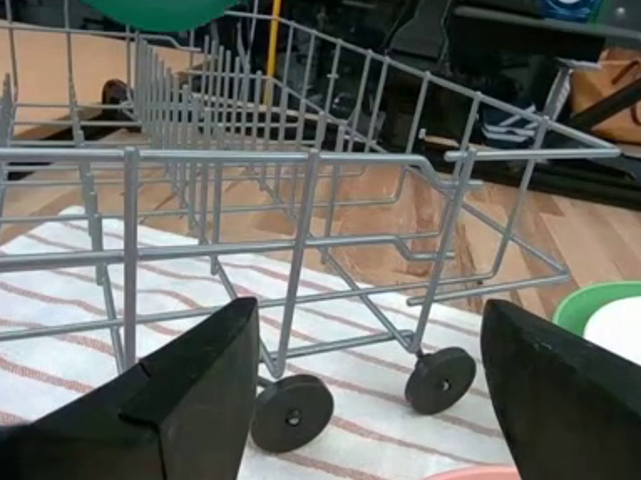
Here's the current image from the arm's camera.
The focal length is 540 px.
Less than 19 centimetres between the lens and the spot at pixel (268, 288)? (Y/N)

N

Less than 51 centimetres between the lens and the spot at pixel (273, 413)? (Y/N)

Y

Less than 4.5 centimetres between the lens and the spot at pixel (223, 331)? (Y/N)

N

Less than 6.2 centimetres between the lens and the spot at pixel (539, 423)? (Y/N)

N

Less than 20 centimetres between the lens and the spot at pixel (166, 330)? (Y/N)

N

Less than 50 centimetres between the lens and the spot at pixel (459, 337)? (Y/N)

Y

